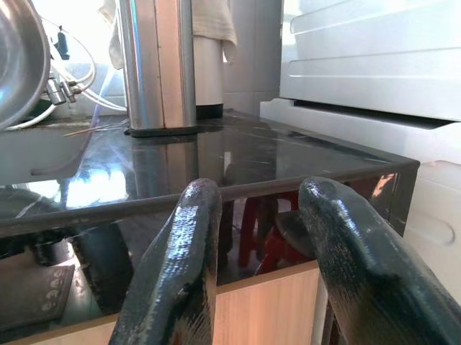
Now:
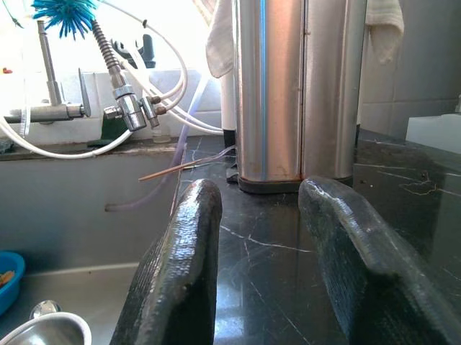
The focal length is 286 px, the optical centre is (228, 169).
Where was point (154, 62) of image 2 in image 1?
[68, 56]
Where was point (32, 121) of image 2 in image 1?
out of view
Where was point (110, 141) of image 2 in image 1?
[34, 117]
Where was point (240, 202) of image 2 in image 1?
[128, 141]
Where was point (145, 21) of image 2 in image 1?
[60, 26]
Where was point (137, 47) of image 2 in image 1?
[53, 42]
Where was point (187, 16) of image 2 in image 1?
[95, 22]
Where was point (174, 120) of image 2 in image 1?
[88, 102]
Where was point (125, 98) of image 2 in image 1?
[49, 81]
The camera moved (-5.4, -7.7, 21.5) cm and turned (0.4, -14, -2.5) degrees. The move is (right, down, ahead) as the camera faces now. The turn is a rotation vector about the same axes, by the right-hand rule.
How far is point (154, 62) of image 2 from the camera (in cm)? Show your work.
In image 1: (68, 56)
Lens distortion: small
Corrected for the turn = (68, 56) rotated by (-0.4, 14, 2.5) degrees = (155, 64)
Shift in y = 64 - 62 = 2 px, too small to triangulate
Depth ~ 51.6 cm
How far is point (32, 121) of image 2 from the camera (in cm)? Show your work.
In image 1: out of view, so can't triangulate
Depth ~ 46.9 cm
